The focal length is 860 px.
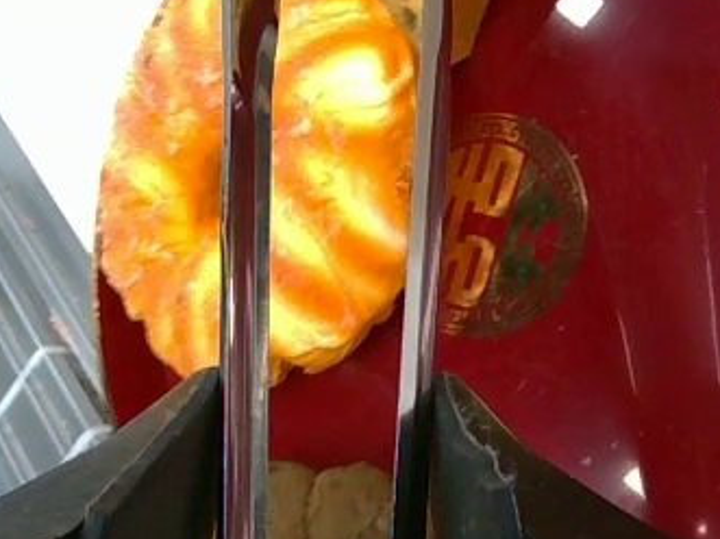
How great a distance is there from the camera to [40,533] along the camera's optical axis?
7.8cm

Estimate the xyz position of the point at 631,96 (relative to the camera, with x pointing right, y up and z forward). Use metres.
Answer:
(0.077, 0.049, 0.243)

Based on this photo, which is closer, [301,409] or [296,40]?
[296,40]

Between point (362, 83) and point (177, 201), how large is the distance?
8.8 centimetres

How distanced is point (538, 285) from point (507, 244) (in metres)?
0.016

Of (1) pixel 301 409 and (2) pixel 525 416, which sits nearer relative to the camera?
(2) pixel 525 416

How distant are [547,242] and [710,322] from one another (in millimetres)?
52

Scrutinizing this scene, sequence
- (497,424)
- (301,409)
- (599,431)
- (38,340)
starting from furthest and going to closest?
(38,340), (301,409), (599,431), (497,424)

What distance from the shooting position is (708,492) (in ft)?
0.716

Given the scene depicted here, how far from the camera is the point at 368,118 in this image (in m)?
0.234

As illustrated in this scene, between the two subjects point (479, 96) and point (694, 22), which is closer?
point (694, 22)

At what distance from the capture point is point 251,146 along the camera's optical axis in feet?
0.444

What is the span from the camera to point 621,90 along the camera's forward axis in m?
0.245

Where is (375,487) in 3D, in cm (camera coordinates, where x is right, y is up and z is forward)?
(0.5, -6.4, 24.8)

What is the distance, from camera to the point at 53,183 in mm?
392

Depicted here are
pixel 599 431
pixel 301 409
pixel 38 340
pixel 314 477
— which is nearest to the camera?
pixel 599 431

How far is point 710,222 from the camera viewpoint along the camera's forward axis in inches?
8.94

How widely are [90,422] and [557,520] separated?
12.39 inches

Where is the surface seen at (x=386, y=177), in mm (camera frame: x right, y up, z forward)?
(7, 26, 239)

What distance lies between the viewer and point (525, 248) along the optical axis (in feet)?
0.837

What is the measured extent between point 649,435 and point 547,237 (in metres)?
0.063

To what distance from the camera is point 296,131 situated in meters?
0.240

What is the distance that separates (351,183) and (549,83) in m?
0.071
